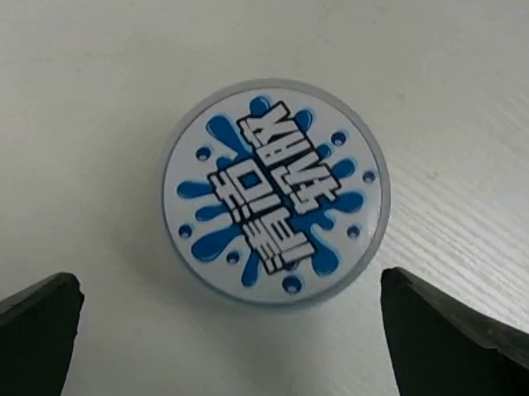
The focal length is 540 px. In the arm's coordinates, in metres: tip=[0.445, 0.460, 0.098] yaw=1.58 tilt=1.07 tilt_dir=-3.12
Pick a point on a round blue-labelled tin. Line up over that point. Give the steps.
Round blue-labelled tin: pixel (277, 190)
Spot straight below the gripper: (229, 283)
Gap right in the picture ~ 0.013 m
Gap up in the picture ~ 0.024 m
Picture right, in the arm's axes = (cos(yaw), sin(yaw)) = (cos(1.58), sin(1.58)) = (-0.009, 1.000)
Picture up, in the arm's axes = (-sin(yaw), cos(yaw)) = (-1.000, -0.009)
Move = gap right * picture right + gap up * picture up = 0.013 * (-0.009, 1.000) + 0.024 * (-1.000, -0.009) = (-0.024, 0.013) m
Goal = tip + move = (0.445, 0.460) + (-0.024, 0.013) = (0.421, 0.473) m
Length of the move = sqrt((-0.024)**2 + 0.013**2) = 0.027 m
Lined up already (within 0.02 m)? 0.027 >= 0.02, so no
